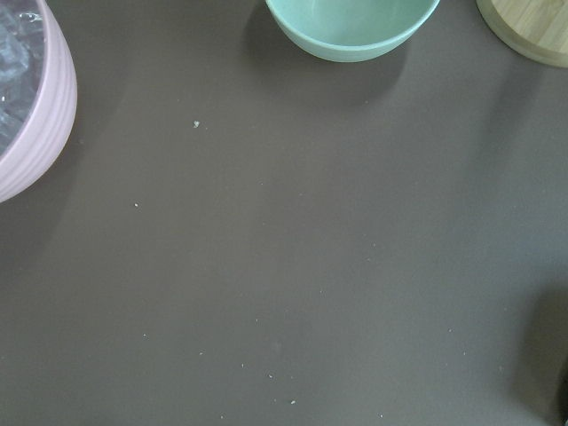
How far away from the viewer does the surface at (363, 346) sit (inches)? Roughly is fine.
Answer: It's about 12 in away.
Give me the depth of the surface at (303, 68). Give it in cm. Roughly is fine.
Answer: Somewhere near 34 cm.
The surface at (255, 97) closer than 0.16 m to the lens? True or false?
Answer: false
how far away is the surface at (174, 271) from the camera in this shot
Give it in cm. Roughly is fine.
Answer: Approximately 32 cm.
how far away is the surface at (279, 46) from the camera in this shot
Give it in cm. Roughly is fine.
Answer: I'd estimate 35 cm.
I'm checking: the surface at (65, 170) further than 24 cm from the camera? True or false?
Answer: true
